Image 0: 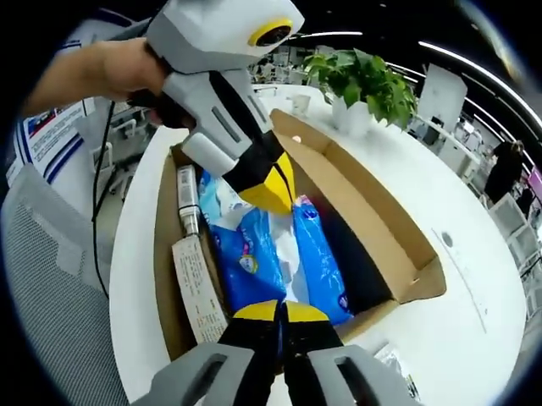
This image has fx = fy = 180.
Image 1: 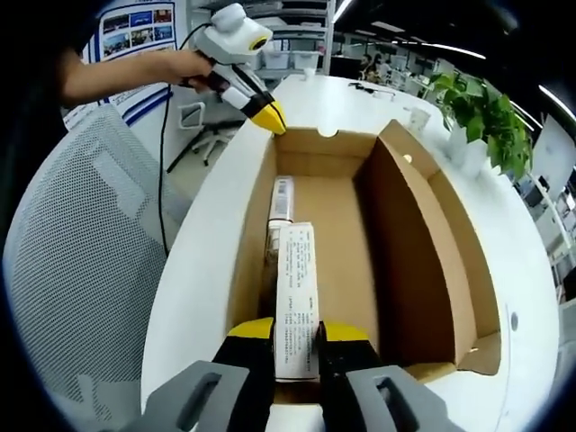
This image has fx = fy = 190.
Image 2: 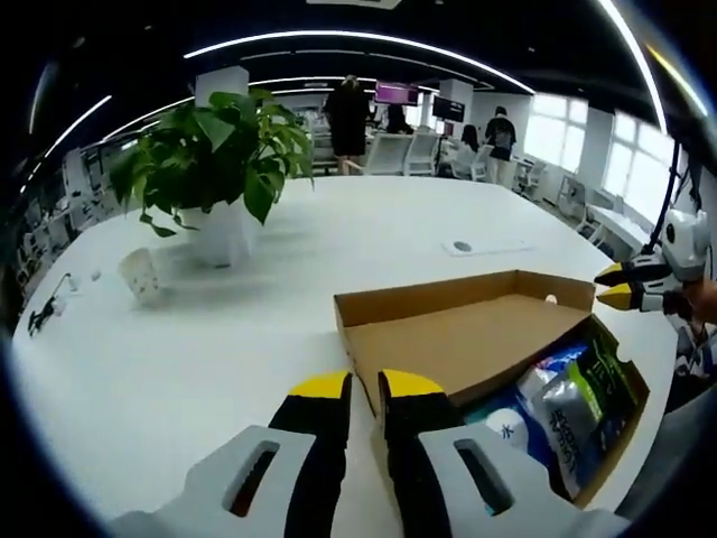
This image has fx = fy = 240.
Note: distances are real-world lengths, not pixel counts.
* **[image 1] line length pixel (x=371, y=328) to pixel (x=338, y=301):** 46mm.
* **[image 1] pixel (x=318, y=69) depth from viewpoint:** 1492mm.
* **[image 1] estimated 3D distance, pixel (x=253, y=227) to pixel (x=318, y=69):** 2192mm.
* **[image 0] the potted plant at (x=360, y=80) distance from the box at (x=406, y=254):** 442mm.
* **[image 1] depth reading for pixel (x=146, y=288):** 204mm.
